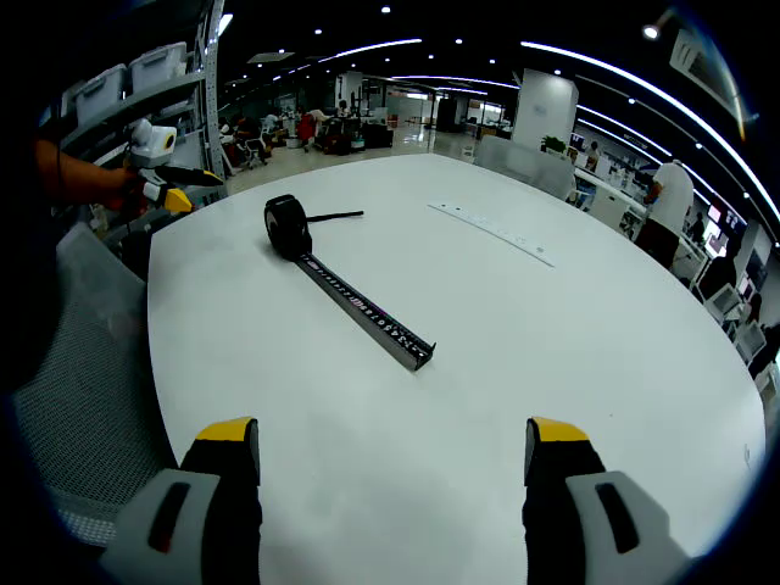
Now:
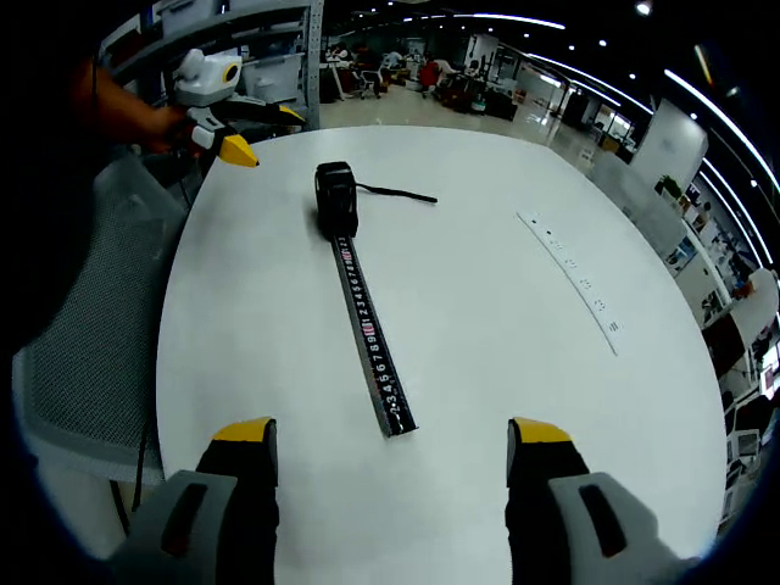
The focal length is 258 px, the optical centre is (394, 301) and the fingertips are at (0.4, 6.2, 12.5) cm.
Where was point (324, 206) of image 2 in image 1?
[277, 236]
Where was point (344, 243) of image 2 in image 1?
[306, 257]
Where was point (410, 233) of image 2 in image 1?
[353, 240]
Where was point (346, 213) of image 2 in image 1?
[301, 235]
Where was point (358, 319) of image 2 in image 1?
[346, 299]
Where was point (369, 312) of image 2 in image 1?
[351, 292]
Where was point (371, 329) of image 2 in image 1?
[359, 302]
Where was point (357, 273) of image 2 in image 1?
[327, 272]
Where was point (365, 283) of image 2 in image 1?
[337, 276]
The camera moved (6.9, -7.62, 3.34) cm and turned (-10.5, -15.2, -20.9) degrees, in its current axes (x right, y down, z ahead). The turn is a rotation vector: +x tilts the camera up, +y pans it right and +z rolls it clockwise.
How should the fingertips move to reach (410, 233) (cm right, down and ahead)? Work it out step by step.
Match in image 1: (353, 240)
Lens distortion: small
With the camera's turn undone = (353, 240) rotated by (10.5, 15.2, 20.9) degrees = (455, 189)
Disparity in x = 455 − 410 = 45 px
Pixels from centre = 455 − 394 = 61 px
Depth = (focal length × move right − pixels from centre × move ahead) / disparity = (258 × 6.9 − 61 × 3.34) / 45 = (1780.2 − 203.74) / 45 = 1576.46 / 45 = 35.0 cm
Right of the camera ≈ 2.2 cm
Down from the camera ≈ -9.5 cm
From the fingertips = (right, down, depth) − fingertips = (2.2, -9.5, 35.0) − (0.4, 6.2, 12.5) = (1.8, -15.7, 22.5) cm
If I closed now, would that point be between the fingertips? no
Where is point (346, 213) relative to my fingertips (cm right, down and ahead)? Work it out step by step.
Match in image 1: (301, 235)
Lens distortion: small
With the camera's turn undone = (301, 235) rotated by (10.5, 15.2, 20.9) degrees = (406, 169)
Disparity in x = 406 − 346 = 60 px
Pixels from centre = 406 − 394 = 12 px
Depth = (focal length × move right − pixels from centre × move ahead) / disparity = (258 × 6.9 − 12 × 3.34) / 60 = (1780.2 − 40.08) / 60 = 1740.12 / 60 = 29.0 cm
Right of the camera ≈ -5.6 cm
Down from the camera ≈ -10.4 cm
From the fingertips = (right, down, depth) − fingertips = (-5.6, -10.4, 29.0) − (0.4, 6.2, 12.5) = (-6.0, -16.6, 16.5) cm
If I closed now, would that point be between the fingertips? no
